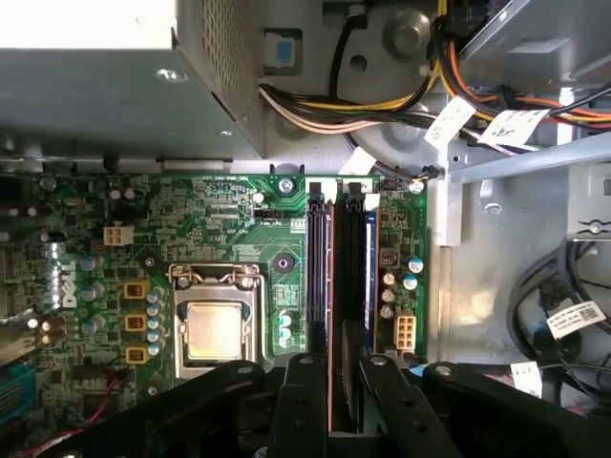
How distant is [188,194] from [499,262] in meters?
0.189

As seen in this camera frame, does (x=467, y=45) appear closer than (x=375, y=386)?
No

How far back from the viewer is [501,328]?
232mm

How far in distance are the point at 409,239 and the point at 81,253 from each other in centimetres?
18.4

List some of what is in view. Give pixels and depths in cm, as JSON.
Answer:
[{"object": "processor socket", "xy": [214, 329], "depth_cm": 20.9}, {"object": "power supply", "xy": [95, 86], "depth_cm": 8.7}]

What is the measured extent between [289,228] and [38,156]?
144 millimetres

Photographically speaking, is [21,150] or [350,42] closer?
[21,150]

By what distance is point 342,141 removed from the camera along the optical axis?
21.7cm

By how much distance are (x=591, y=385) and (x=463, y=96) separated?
0.185 metres

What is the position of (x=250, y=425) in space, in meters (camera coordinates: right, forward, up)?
(-0.015, 0.104, -0.053)

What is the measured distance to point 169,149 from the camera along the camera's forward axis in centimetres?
18.1

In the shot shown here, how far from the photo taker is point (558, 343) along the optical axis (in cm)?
19.3

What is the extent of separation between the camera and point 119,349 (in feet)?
0.703

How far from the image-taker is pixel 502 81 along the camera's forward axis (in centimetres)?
19.2

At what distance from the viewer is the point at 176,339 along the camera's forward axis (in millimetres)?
209

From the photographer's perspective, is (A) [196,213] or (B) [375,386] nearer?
(B) [375,386]

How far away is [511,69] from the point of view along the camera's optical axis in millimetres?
174

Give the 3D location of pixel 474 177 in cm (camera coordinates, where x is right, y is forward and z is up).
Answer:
(8.5, 19.0, 2.8)
